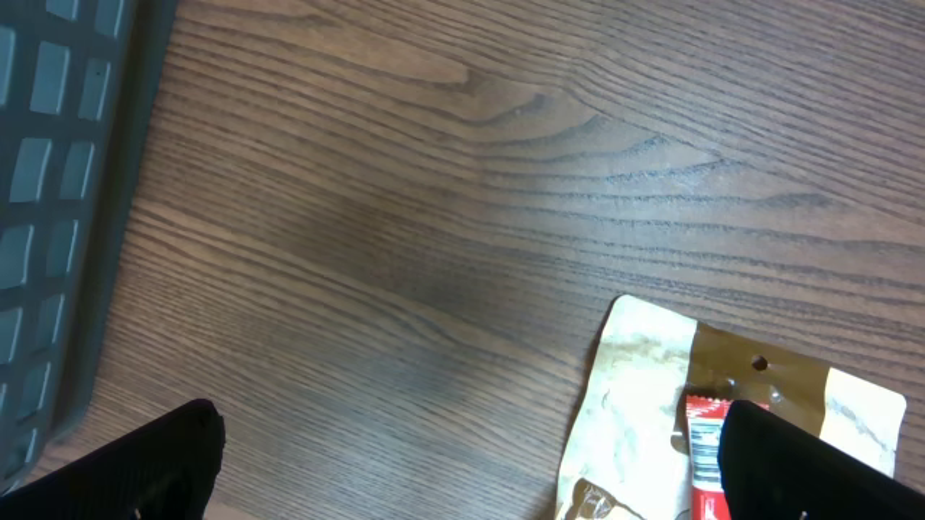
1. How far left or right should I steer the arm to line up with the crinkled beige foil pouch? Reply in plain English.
Looks like 4.2 in right.
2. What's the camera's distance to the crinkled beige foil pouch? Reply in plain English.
Its depth is about 9.7 in.
